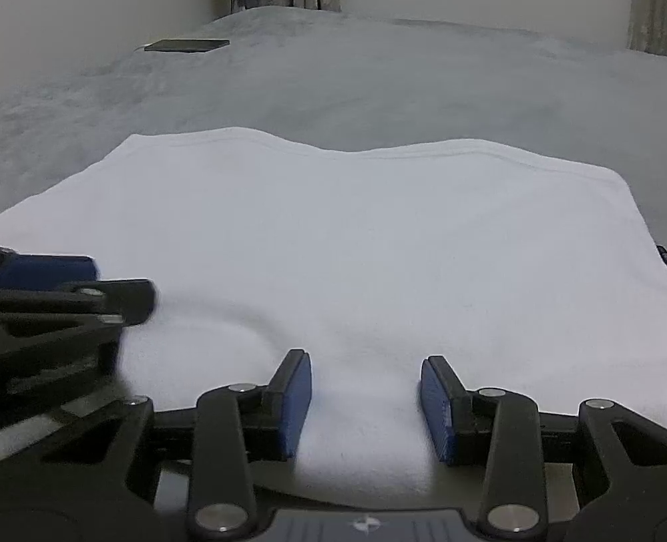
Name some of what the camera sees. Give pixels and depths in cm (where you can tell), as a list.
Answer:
- white garment (362, 245): 20.3 cm
- dark phone (189, 45)

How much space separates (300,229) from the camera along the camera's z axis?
214 millimetres

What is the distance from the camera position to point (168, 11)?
1884mm

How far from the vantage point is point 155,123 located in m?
0.439

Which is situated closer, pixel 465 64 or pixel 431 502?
pixel 431 502

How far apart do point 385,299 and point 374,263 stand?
22mm

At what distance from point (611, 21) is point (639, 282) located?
2442mm

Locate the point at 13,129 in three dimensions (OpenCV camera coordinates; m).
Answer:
(-0.364, -0.155, 0.460)

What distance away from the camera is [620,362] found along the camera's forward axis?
5.32 inches

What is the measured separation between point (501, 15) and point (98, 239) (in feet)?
7.814

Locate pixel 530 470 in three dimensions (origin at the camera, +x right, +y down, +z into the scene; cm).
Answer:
(3.0, 3.1, 6.9)

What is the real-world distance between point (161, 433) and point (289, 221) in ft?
0.468

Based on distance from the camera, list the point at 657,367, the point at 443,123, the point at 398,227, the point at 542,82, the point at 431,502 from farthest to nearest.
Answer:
the point at 542,82
the point at 443,123
the point at 398,227
the point at 657,367
the point at 431,502

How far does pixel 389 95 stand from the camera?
506 mm

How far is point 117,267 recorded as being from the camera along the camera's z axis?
0.638ft

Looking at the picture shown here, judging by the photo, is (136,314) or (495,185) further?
(495,185)

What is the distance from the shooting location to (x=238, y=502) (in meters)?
0.063

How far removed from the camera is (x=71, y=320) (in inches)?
5.20
